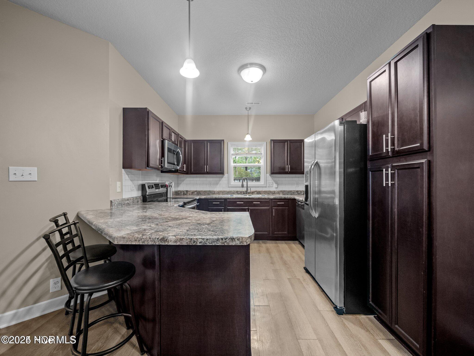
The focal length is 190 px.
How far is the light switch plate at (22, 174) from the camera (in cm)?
167.3
